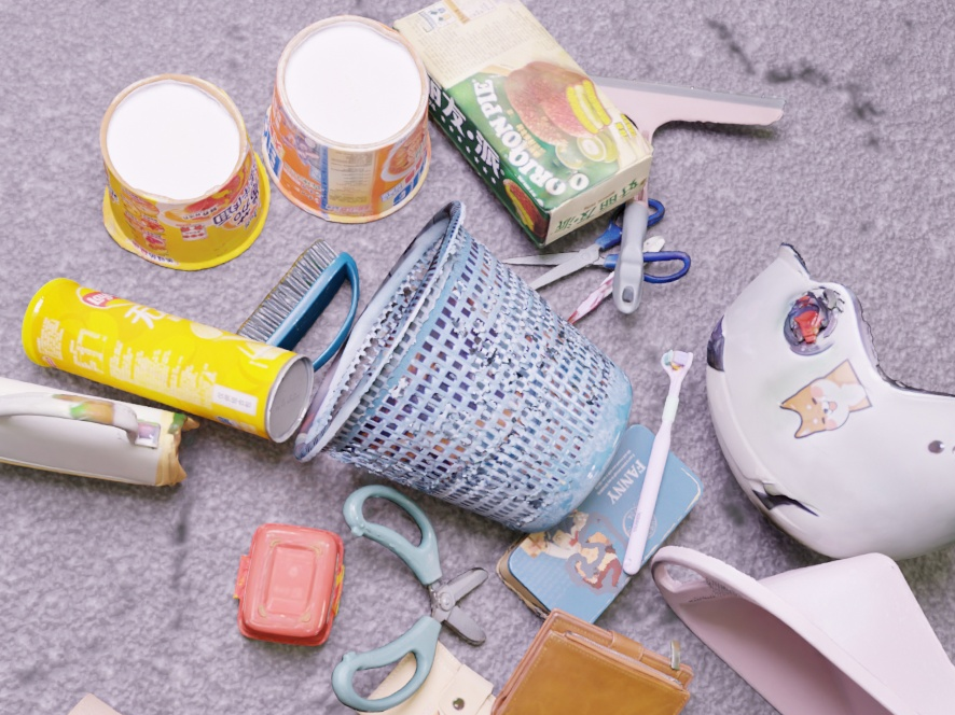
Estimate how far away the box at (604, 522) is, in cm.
81.7
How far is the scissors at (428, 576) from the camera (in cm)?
75.3
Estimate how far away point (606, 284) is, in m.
0.878
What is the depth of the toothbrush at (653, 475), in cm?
79.9
